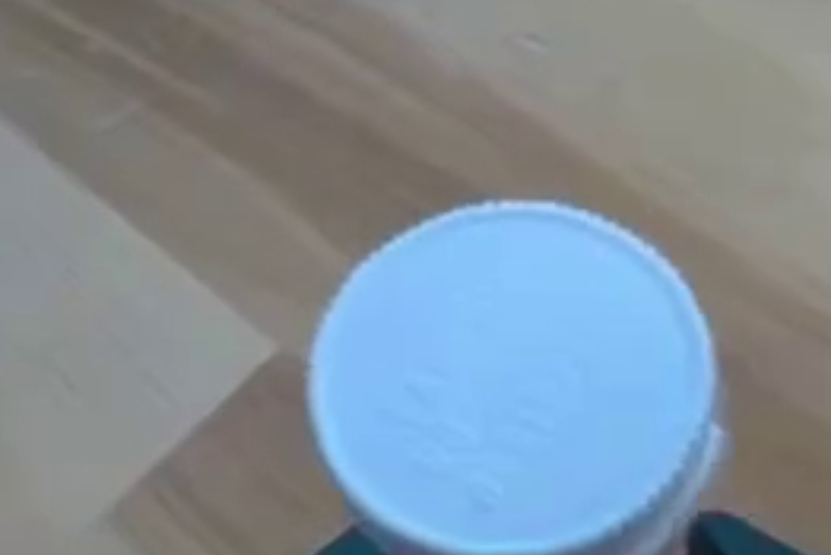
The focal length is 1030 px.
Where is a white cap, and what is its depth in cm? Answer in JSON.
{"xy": [512, 350], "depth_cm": 6.8}
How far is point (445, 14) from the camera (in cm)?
16.9
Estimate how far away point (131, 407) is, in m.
0.141
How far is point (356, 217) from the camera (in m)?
0.152
